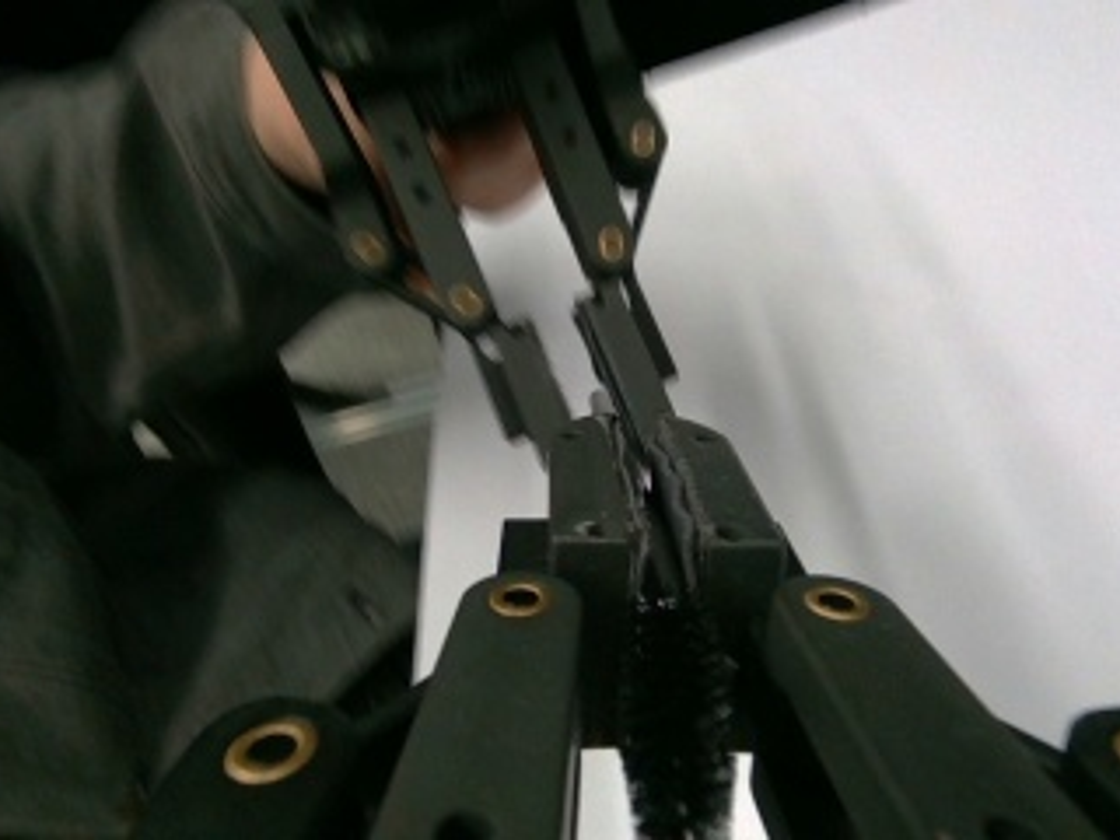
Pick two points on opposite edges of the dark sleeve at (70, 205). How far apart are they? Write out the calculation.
Actual size ≈ 14.7 cm
Endpoints: (49, 78), (108, 423)
Size in pixels = sqrt((108 - 49)^2 + (423 - 78)^2) = 350 px
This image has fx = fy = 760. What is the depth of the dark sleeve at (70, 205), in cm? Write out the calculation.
Distance from the camera = focal length * actual size / size in pixels = 760 * 14.7 / 350 = 31.9 cm
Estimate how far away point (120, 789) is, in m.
0.273
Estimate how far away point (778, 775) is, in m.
0.072
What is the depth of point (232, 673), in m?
0.312
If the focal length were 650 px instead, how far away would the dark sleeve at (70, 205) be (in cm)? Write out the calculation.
Distance from the camera = focal length * actual size / size in pixels = 650 * 14.7 / 350 = 27.3 cm
